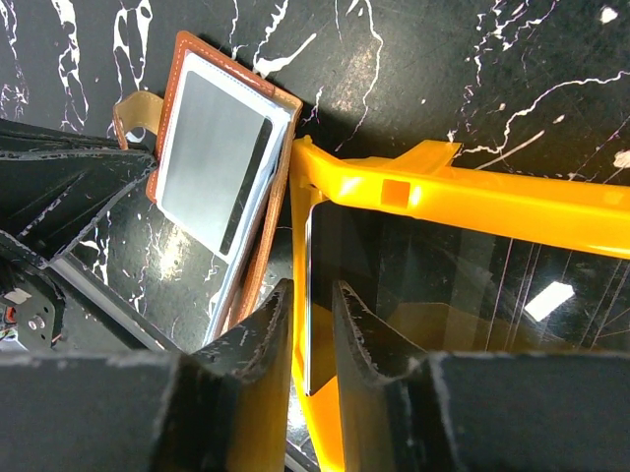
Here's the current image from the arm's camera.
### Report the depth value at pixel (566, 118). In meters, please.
Depth: 0.139 meters.

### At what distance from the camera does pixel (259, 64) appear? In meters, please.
That's 0.182 meters.

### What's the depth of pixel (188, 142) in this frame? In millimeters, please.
Roughly 201 millimeters.

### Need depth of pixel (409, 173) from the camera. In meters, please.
Around 0.106 meters.

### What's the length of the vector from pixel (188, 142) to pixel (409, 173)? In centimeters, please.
Roughly 13.7 centimeters in a straight line.

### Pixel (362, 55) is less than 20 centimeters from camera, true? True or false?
True.

